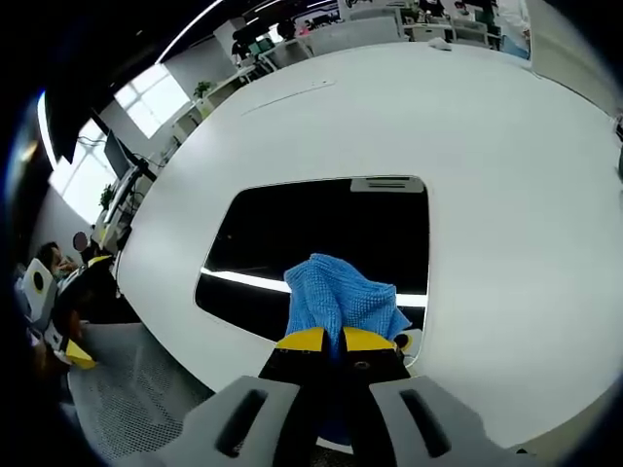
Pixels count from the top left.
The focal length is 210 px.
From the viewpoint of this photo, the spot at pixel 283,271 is 0.170 meters away.
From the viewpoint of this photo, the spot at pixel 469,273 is 0.118 meters away.
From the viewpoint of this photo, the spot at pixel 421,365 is 0.103 meters away.
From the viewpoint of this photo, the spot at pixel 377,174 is 0.193 meters away.
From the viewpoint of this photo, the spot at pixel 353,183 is 0.190 meters away.
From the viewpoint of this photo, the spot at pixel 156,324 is 0.208 meters away.
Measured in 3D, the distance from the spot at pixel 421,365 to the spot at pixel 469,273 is 0.073 meters.
